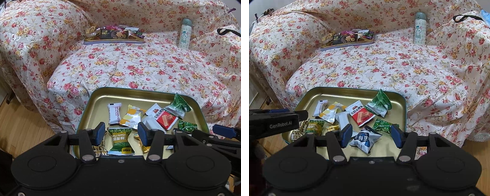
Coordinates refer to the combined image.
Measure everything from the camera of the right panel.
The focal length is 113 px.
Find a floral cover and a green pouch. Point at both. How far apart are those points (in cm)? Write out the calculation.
Floral cover: pixel (384, 67), depth ≈ 38.7 cm
Green pouch: pixel (380, 105), depth ≈ 28.0 cm
Gap across the image ≈ 12.9 cm
Depth gap = 38.7 − 28.0 = 10.7 cm
Distance = √(gap across the image² + depth gap²) = √(12.9² + 10.7²) = 16.8 cm
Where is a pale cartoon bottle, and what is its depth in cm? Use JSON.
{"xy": [420, 28], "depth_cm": 46.9}
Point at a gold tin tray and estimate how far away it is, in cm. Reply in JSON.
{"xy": [401, 108], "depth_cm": 29.5}
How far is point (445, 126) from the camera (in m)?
0.31
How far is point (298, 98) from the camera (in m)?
0.37
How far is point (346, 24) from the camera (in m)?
0.60
